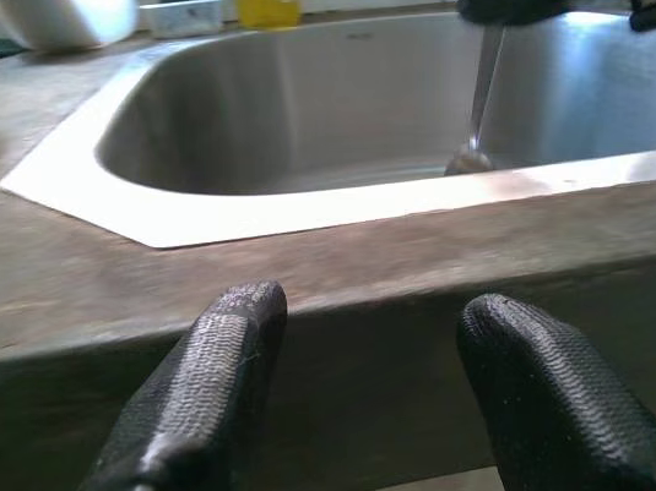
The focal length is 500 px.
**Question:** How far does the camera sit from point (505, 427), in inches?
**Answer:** It's roughly 3.2 in from the lens.

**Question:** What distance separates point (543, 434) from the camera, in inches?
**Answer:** Depth: 2.7 in.

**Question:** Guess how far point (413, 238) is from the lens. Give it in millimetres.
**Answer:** The depth is 135 mm.

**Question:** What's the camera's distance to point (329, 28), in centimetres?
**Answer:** Somewhere near 55.4 cm.

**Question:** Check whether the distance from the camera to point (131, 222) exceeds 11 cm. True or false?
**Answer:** true

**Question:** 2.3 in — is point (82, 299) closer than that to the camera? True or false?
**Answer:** false

